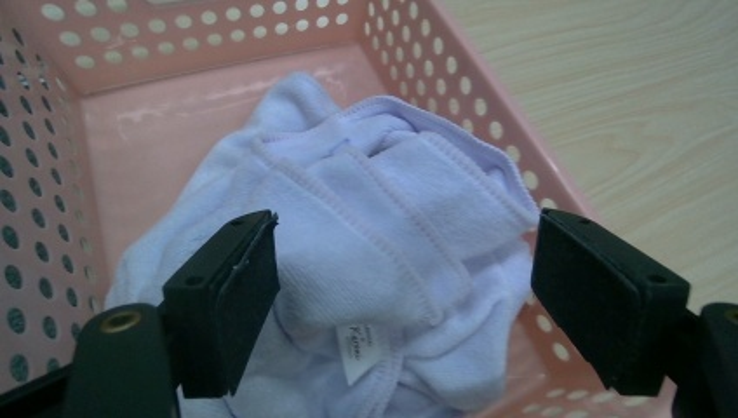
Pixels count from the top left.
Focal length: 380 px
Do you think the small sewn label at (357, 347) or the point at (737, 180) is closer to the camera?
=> The small sewn label at (357, 347)
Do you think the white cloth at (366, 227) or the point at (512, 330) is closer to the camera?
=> The white cloth at (366, 227)
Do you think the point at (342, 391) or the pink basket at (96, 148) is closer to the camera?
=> The point at (342, 391)
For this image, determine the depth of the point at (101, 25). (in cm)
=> 21.1 centimetres
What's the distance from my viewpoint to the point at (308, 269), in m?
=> 0.131 metres
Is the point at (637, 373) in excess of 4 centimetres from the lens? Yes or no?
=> Yes
